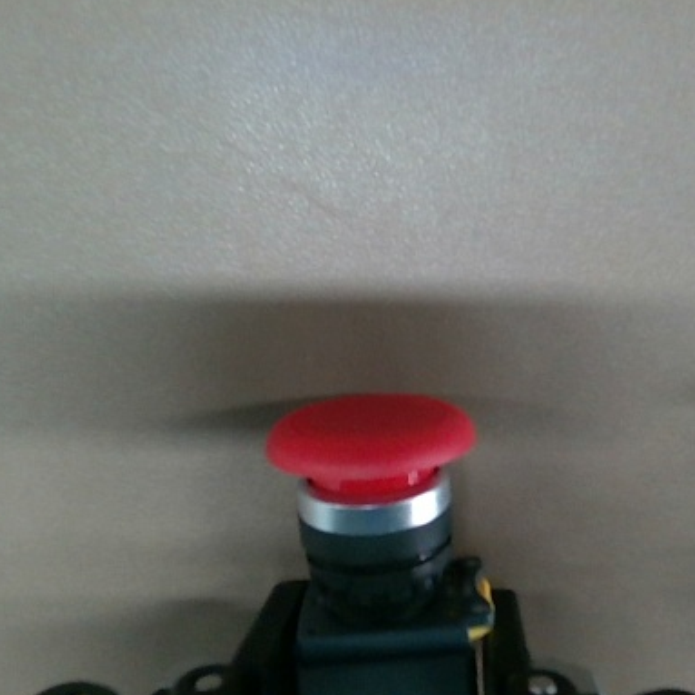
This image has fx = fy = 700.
max dimension of the red-capped button: 3.7 cm
depth to the red-capped button: 12.3 cm
